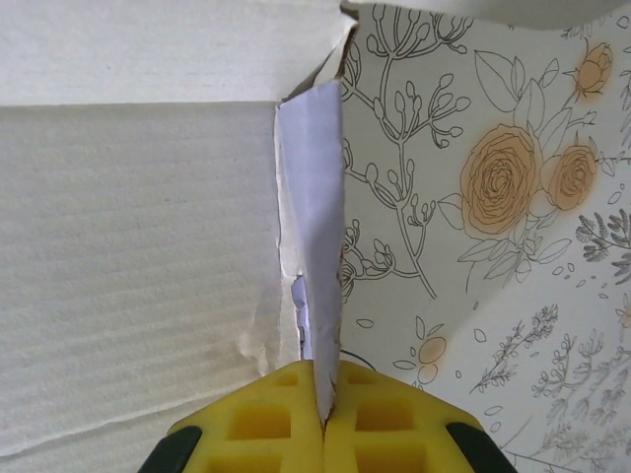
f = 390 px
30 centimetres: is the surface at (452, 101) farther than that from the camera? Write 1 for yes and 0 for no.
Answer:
0
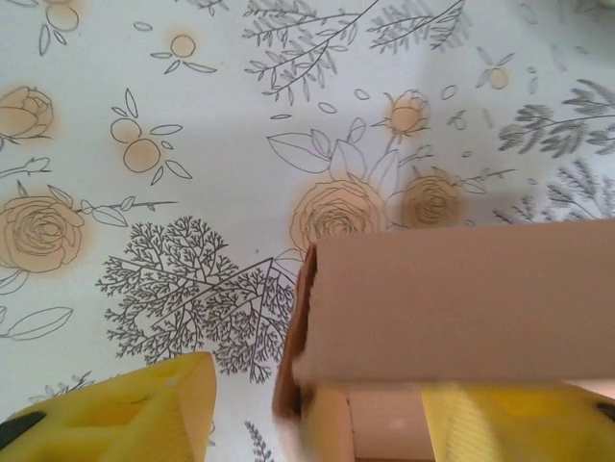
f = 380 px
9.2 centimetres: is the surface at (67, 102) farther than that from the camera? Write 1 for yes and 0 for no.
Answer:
1
